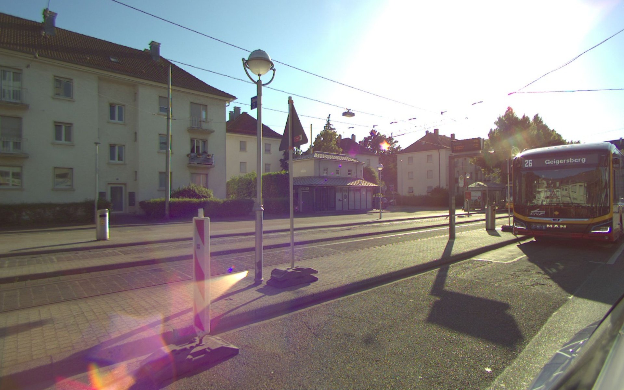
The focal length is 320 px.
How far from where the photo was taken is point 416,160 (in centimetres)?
6276

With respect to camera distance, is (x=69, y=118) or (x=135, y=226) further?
(x=69, y=118)

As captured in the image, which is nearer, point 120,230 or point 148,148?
point 120,230

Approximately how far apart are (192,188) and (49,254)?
1530 cm

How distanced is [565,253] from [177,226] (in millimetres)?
15986

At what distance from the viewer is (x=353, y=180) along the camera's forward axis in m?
35.1

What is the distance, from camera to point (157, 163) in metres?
25.2

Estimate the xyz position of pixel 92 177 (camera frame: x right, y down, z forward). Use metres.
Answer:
(-14.87, -0.89, 22.27)

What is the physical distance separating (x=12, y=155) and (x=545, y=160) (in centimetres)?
2693

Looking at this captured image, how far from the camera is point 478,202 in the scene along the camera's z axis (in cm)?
3761

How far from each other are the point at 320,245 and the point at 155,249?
5.05 metres

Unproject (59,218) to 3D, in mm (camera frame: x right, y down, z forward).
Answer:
(-13848, 1480, 17974)

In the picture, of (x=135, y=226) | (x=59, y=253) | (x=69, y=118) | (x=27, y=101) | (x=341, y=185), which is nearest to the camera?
(x=59, y=253)

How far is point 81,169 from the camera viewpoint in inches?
861

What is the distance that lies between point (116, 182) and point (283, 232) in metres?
16.3

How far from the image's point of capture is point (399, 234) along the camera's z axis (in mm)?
13130

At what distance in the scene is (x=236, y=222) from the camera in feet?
63.0

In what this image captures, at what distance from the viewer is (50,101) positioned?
20856mm

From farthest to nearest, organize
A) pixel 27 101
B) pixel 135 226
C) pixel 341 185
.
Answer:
pixel 341 185 > pixel 27 101 > pixel 135 226

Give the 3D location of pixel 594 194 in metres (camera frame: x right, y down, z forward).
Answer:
(8.34, 0.09, 9.39)

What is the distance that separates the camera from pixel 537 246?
9860 mm

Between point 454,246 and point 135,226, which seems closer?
point 454,246

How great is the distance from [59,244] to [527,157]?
1532 cm
